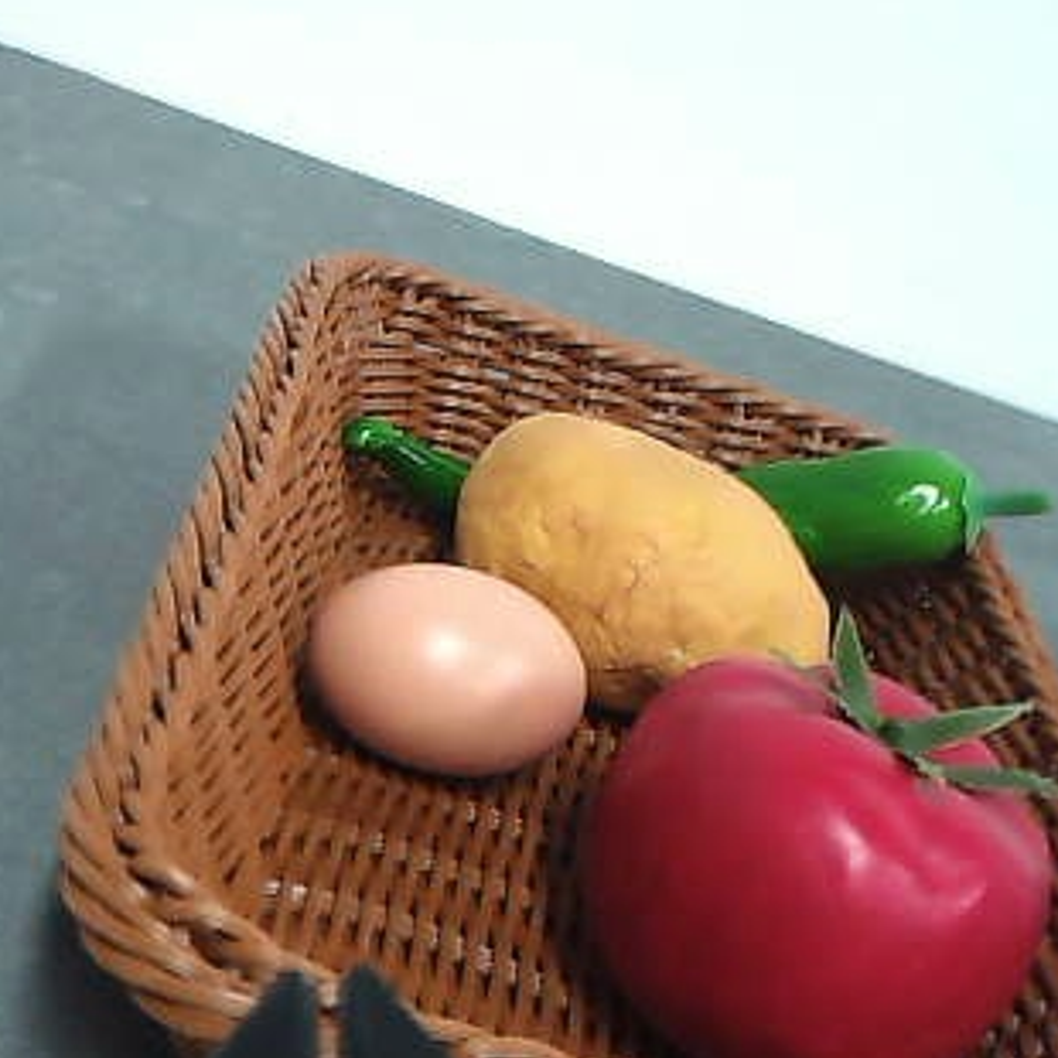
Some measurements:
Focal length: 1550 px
Operator: In the picture, is moving to the green pepper located at (868, 506) from the centre a move towards or away from the left edge?
Robot: Away from
Operator: Suppose the photo fades out column by column, beginning on the left. Is the tomato located at (817, 912) gone before the middle of the picture?
Robot: No
Operator: To put the green pepper located at (868, 506) dead centre, is aiming the camera a bit more to the right the correct fix?
Robot: Yes
Operator: Should the camera pan left to bring the tomato located at (817, 912) to the centre of the shot?
Robot: No
Operator: In image coordinates where y increases downward, which object has the smaller y value: the green pepper located at (868, 506) or the egg located at (452, 674)?
Robot: The green pepper
